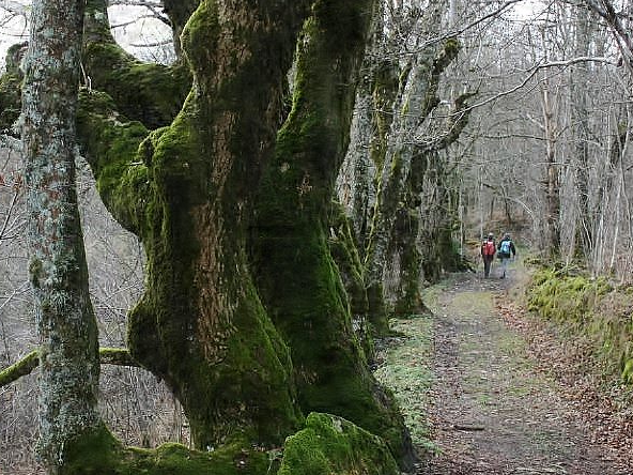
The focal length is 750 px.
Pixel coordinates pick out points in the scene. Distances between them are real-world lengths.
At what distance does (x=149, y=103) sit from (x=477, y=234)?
41.4 meters

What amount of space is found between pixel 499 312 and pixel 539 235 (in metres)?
13.3

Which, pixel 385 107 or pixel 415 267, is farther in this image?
pixel 415 267

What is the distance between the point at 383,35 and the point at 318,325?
9.47 m

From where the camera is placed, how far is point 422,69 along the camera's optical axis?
14.3 m

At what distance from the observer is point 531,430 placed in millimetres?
9474

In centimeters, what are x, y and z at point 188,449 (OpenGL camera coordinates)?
(-95, -158, -554)

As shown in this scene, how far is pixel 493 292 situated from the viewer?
2675 centimetres

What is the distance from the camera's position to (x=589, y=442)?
29.5 ft

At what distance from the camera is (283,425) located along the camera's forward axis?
5856 mm

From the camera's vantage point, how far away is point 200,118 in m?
5.75

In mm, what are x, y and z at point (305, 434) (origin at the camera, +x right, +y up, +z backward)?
(-90, -1497, -5713)

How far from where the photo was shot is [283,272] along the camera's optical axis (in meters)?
7.02

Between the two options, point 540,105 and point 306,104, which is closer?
point 306,104

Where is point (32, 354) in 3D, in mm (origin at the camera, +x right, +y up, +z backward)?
(-2507, -1034, -6451)

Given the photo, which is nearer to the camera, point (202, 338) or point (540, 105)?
point (202, 338)

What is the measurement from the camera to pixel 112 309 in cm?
1128

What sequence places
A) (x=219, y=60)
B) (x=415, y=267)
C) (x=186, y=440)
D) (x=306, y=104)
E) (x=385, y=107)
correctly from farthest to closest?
(x=415, y=267) > (x=385, y=107) > (x=186, y=440) > (x=306, y=104) > (x=219, y=60)

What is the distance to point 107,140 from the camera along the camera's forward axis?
21.9ft

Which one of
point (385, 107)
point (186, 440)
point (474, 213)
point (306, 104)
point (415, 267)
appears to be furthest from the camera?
point (474, 213)

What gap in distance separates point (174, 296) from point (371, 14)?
351 cm

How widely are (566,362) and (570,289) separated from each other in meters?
3.98

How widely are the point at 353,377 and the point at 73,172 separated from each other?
3242 millimetres
